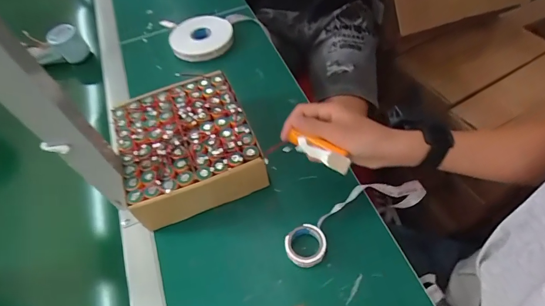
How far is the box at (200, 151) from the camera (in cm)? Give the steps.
Endpoints: (123, 183), (255, 134)
Real size ~ 20.8 cm
Size in the image = sqrt((255 - 123)**2 + (183 - 134)**2) = 141 px
Focal length ~ 350 px
Distance from the camera = focal length * real size / size in the image = 350 * 20.8 / 141 = 51.6 cm
